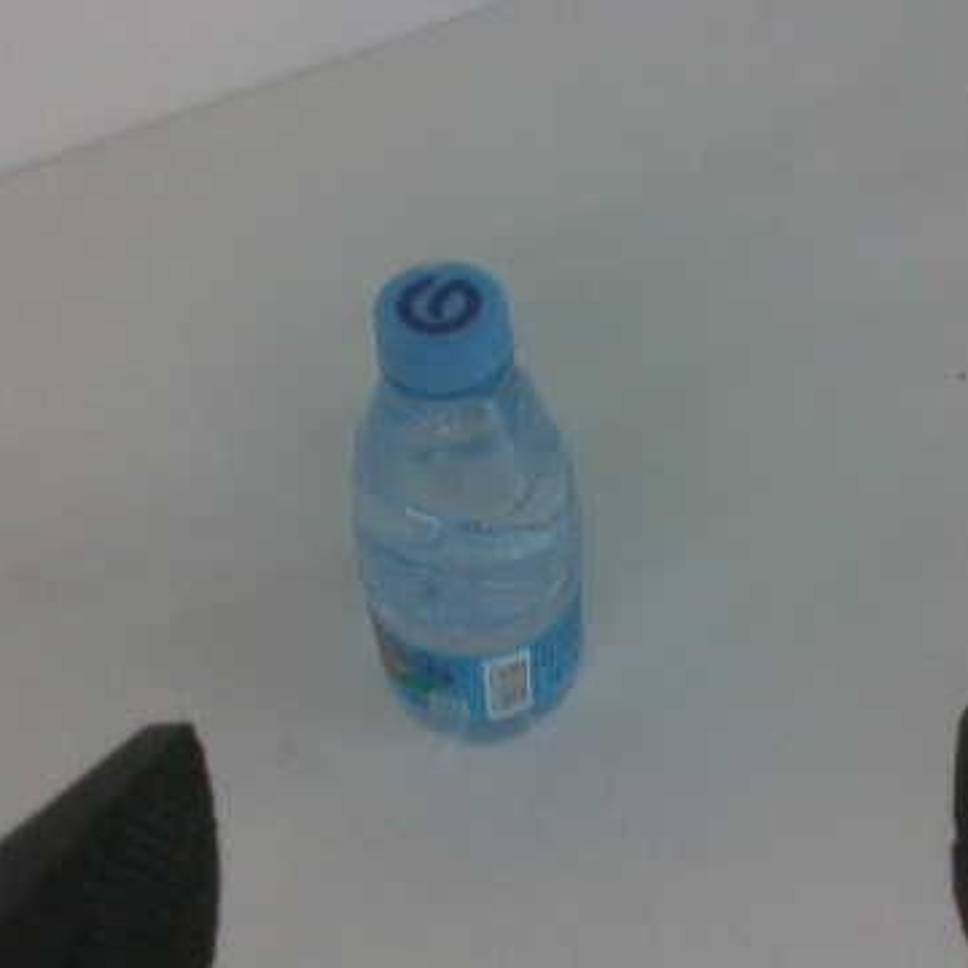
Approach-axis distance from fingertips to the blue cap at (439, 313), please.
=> 17.4 cm.
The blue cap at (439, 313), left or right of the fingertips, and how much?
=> Left: 3.1 cm.
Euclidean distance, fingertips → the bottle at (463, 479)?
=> 17.9 cm.
